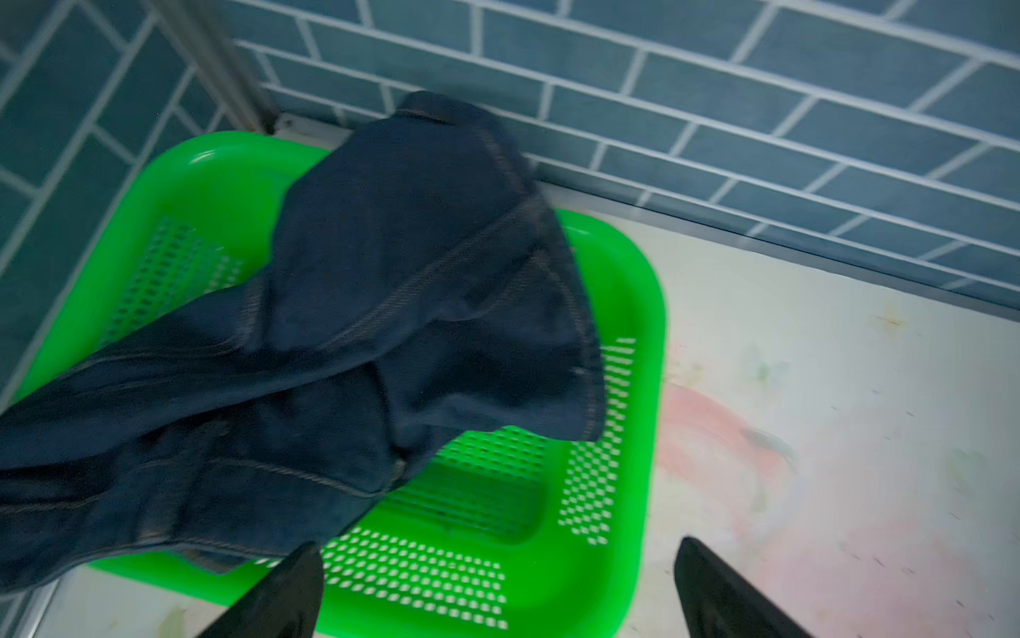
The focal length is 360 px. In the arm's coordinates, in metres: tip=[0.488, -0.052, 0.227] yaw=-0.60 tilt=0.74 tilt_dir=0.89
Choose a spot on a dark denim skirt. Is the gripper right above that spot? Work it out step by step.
Dark denim skirt: pixel (387, 331)
Spot straight below the gripper: (475, 483)
Gap right in the picture ≈ -0.064 m
Gap up in the picture ≈ 0.097 m
Picture right, in the arm's axes = (cos(yaw), sin(yaw)) = (cos(-0.60), sin(-0.60)) = (0.825, -0.565)
Picture up, in the arm's axes = (-sin(yaw), cos(yaw)) = (0.565, 0.825)
Move = gap right * picture right + gap up * picture up = -0.064 * (0.825, -0.565) + 0.097 * (0.565, 0.825) = (0.002, 0.116) m
Goal = tip + move = (0.488, -0.052) + (0.002, 0.116) = (0.490, 0.064) m
Distance to move = sqrt(0.002^2 + 0.116^2) = 0.116 m
Lined up (within 0.02 m)? 0.116 >= 0.02, so no
